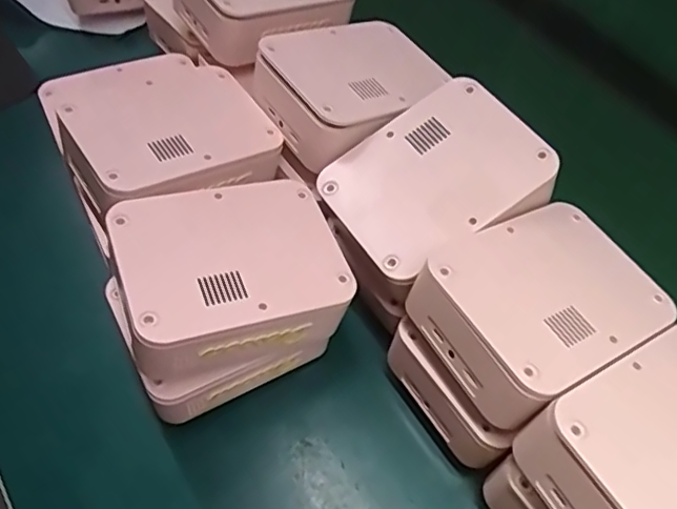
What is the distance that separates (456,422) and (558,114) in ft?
1.120

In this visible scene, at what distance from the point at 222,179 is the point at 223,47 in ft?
0.416

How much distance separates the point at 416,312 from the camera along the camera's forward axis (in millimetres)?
341

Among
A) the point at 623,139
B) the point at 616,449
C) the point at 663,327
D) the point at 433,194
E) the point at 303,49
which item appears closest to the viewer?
the point at 616,449

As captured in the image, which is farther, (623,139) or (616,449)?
(623,139)

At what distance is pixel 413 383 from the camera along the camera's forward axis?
38.0 cm

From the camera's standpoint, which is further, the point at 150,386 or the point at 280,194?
the point at 280,194

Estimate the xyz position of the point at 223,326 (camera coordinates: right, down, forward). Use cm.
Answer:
(-6.1, 3.8, 31.2)

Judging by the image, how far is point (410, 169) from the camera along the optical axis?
1.229 feet

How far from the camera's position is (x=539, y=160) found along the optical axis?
14.11 inches

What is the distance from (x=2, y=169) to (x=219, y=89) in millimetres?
281

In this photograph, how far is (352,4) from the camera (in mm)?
491

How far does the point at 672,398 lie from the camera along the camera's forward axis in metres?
0.294

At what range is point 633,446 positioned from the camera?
0.271 meters

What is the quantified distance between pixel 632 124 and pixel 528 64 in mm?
115

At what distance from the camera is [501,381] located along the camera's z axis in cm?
29.8

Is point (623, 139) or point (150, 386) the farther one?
point (623, 139)

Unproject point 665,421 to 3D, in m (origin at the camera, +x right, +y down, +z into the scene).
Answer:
(0.157, 0.080, 0.285)

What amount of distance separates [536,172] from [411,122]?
0.282 feet

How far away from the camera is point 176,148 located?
1.284 ft

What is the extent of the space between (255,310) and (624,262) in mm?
221

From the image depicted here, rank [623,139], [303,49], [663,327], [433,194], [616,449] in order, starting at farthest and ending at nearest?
[623,139] > [303,49] > [433,194] > [663,327] > [616,449]

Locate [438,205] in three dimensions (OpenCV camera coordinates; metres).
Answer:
(0.061, -0.030, 0.364)
